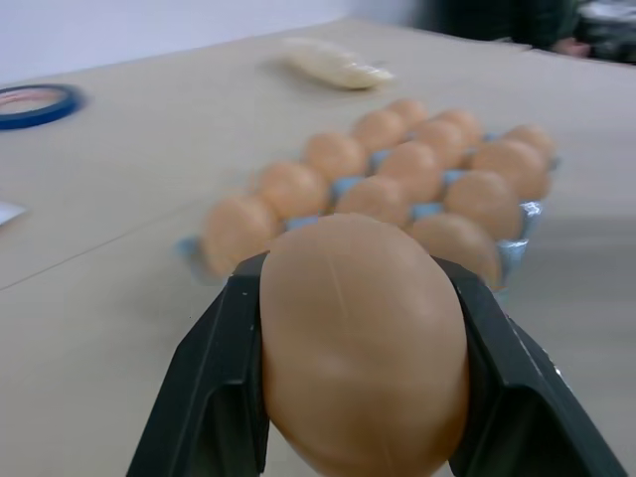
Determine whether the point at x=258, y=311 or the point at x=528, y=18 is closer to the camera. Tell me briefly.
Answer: Looks like the point at x=258, y=311.
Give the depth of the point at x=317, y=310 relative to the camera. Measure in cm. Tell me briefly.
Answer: 6.2 centimeters, roughly.
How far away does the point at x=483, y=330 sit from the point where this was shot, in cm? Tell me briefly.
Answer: Approximately 6.4 centimeters.
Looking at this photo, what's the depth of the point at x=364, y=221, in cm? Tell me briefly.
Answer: Its depth is about 7.4 centimeters.
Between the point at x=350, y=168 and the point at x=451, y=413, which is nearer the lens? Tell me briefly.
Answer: The nearer one is the point at x=451, y=413.
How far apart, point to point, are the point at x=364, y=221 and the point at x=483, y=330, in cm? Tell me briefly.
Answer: About 2.8 centimeters apart.
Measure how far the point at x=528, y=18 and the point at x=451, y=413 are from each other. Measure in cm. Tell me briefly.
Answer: They're about 113.9 centimeters apart.
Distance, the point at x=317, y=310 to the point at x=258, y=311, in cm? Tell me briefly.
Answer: Just about 1.3 centimeters.
